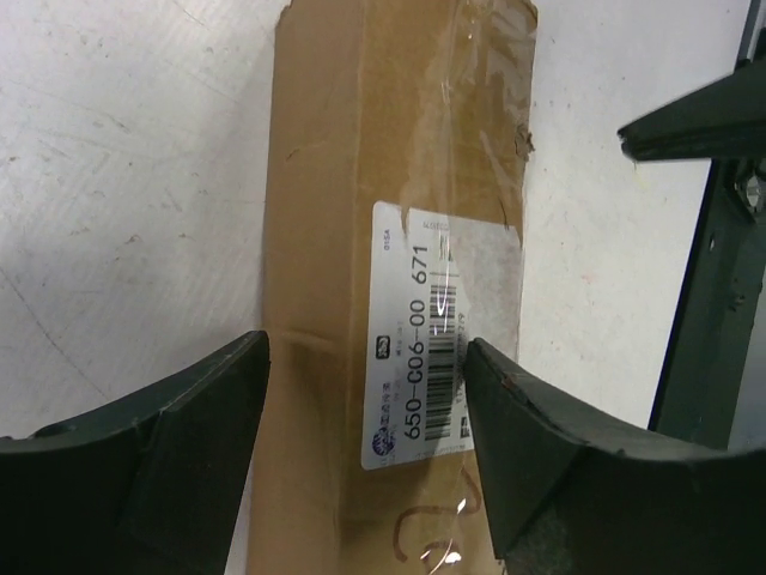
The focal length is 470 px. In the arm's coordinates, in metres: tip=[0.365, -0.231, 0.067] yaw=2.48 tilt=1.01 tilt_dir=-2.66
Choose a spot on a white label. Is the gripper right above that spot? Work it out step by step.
White label: at (415, 412)
Spot straight below the gripper: (364, 347)
Error right in the image ~ 0.011 m
Error up in the image ~ -0.019 m
Image right, in the arm's axes = (cos(yaw), sin(yaw)) = (cos(2.48), sin(2.48)) = (-0.789, 0.614)
Image up, in the arm's axes = (-sin(yaw), cos(yaw)) = (-0.614, -0.789)
Move = error right * image right + error up * image up = 0.011 * (-0.789, 0.614) + (-0.019) * (-0.614, -0.789) = (0.003, 0.022) m
New position = tip + move = (0.365, -0.231) + (0.003, 0.022) = (0.368, -0.209) m
Distance to move = sqrt(0.003**2 + 0.022**2) = 0.022 m
Lined up (within 0.02 m)? 0.022 >= 0.02, so no
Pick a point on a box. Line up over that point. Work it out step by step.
Box: at (402, 143)
Spot straight below the gripper: (364, 347)
Error right in the image ~ 0.004 m
Error up in the image ~ 0.061 m
Image right, in the arm's axes = (cos(yaw), sin(yaw)) = (cos(2.48), sin(2.48)) = (-0.789, 0.614)
Image up, in the arm's axes = (-sin(yaw), cos(yaw)) = (-0.614, -0.789)
Move = error right * image right + error up * image up = 0.004 * (-0.789, 0.614) + 0.061 * (-0.614, -0.789) = (-0.041, -0.046) m
New position = tip + move = (0.365, -0.231) + (-0.041, -0.046) = (0.324, -0.277) m
Distance to move = sqrt((-0.041)**2 + (-0.046)**2) = 0.062 m
Lined up already (within 0.02 m)? 0.062 >= 0.02, so no
